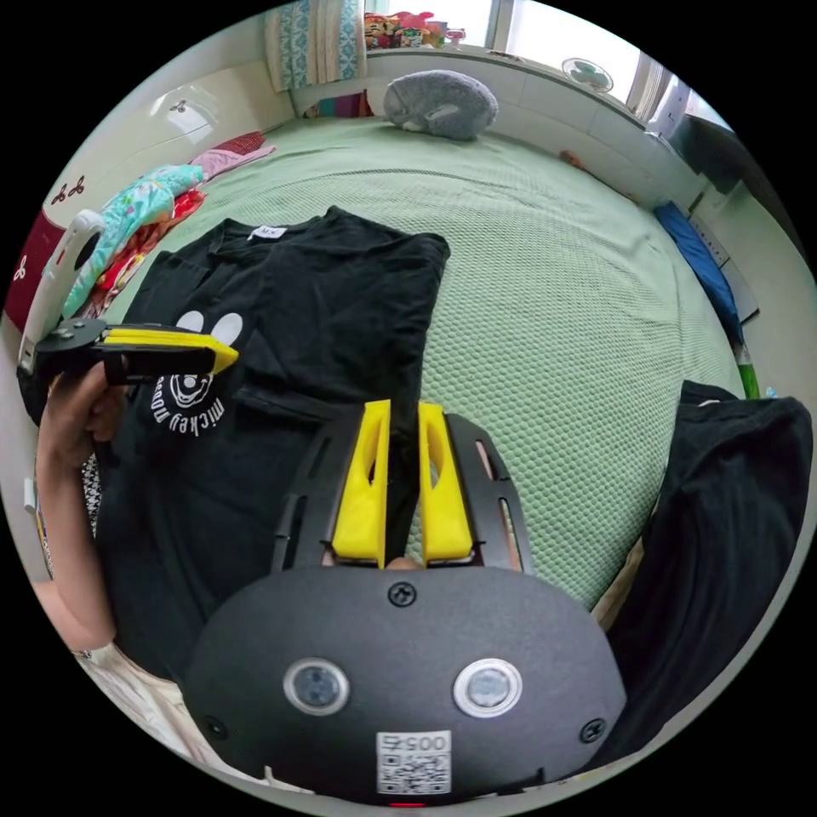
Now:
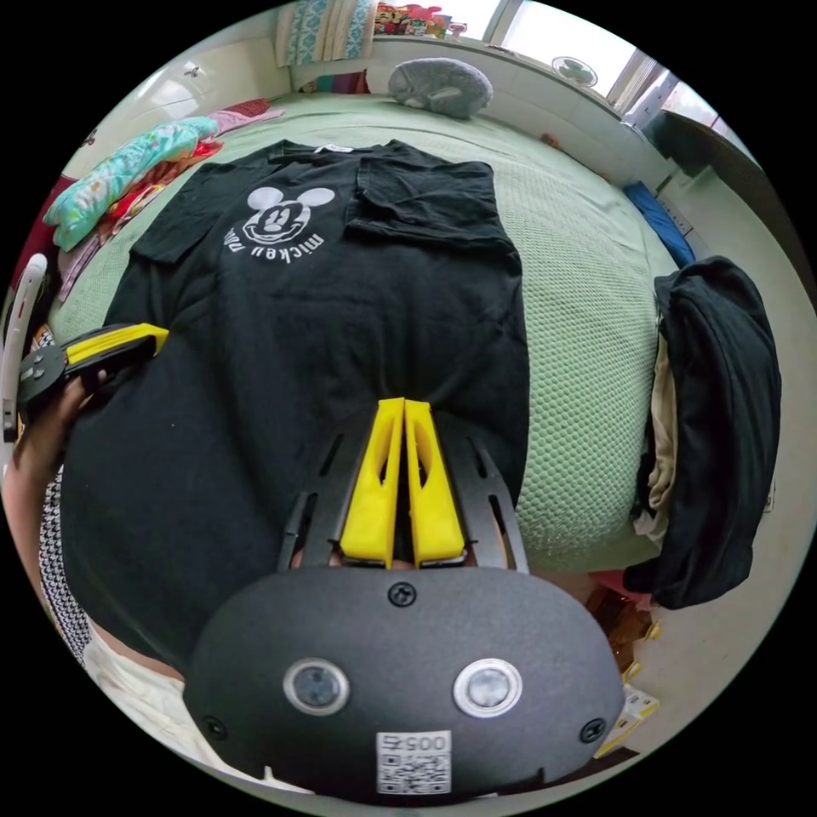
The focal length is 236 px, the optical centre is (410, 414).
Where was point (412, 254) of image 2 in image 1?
[290, 449]
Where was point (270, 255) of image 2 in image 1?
[184, 427]
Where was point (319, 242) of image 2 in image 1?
[217, 416]
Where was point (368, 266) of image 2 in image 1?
[248, 466]
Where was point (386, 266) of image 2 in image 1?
[263, 468]
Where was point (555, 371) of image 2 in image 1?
hidden
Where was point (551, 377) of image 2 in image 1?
hidden
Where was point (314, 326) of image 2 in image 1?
[212, 530]
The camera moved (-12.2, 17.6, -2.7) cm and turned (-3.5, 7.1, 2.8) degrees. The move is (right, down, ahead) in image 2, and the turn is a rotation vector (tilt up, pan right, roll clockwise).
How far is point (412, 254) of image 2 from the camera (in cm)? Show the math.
In image 1: (290, 449)
Lens distortion: too large to triangulate
Depth by eye ≈ 19.6 cm
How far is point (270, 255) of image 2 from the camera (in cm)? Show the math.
In image 1: (184, 427)
Lens distortion: too large to triangulate
Depth by eye ≈ 18.3 cm
